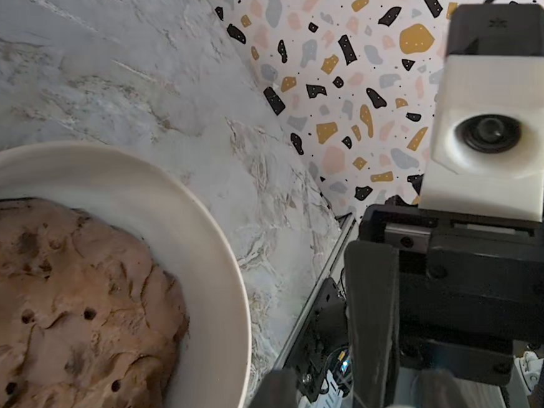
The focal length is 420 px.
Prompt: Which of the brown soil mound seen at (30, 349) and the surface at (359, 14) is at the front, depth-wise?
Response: the brown soil mound seen at (30, 349)

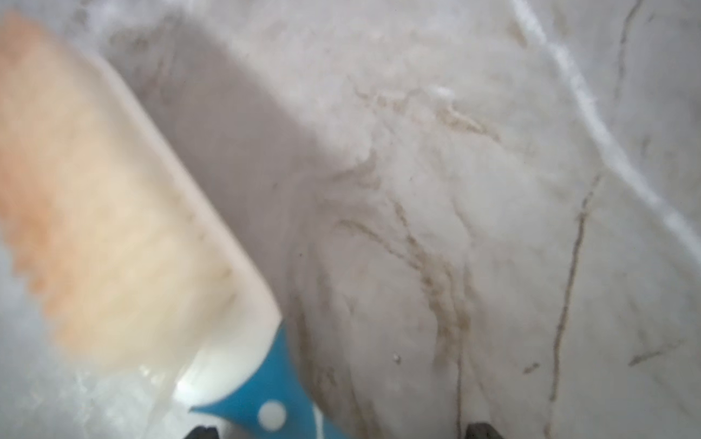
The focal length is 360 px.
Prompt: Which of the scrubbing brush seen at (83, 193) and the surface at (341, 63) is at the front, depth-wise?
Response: the scrubbing brush seen at (83, 193)

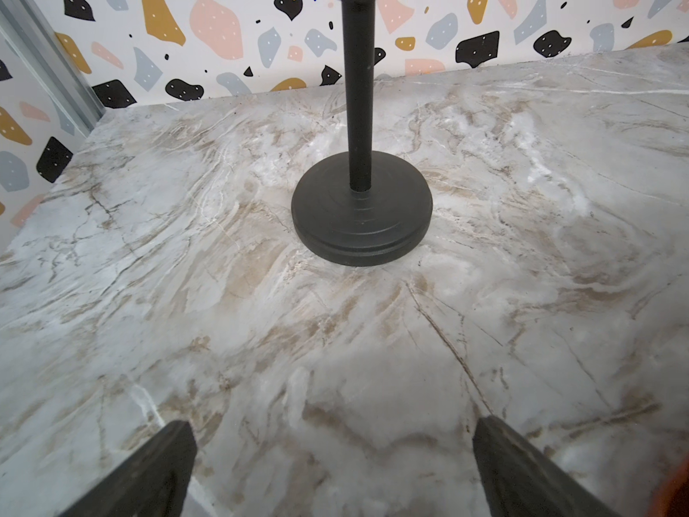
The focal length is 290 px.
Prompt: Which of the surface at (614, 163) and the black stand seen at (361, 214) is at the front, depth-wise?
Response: the black stand seen at (361, 214)

